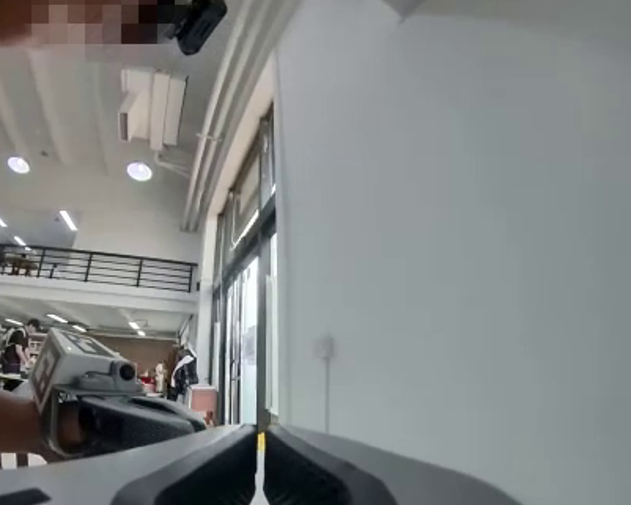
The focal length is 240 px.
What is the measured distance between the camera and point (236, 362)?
2.444m

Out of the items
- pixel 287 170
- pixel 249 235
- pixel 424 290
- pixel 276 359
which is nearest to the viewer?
pixel 424 290

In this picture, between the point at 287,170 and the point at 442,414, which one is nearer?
the point at 442,414

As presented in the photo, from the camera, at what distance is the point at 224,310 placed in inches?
132.30

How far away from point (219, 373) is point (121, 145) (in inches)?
190.47

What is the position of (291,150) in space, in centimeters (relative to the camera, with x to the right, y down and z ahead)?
(-13.0, -65.2, 150.5)

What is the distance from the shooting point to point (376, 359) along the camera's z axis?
0.681 meters

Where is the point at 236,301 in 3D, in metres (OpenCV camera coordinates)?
(-0.995, 0.609, 2.860)

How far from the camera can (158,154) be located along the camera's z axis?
386.0 cm

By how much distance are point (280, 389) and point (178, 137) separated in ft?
15.103

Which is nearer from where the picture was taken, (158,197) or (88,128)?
(88,128)

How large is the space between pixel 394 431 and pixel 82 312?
752.7cm

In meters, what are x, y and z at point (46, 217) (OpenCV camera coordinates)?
(-6.060, -1.252, 3.417)

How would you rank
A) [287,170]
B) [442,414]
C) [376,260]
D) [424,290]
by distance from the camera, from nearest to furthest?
[442,414] → [424,290] → [376,260] → [287,170]

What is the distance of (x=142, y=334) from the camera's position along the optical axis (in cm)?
597.1

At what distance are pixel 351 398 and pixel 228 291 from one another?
9.890 ft

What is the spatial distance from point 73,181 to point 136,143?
208.2 centimetres

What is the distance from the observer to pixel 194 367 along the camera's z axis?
10.635ft

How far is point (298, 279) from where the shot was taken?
1171 mm

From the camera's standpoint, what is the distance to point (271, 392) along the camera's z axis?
177.2 cm

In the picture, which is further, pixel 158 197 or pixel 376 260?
pixel 158 197

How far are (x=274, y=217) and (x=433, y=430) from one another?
2064 millimetres

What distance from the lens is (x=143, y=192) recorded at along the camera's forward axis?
4.841 m
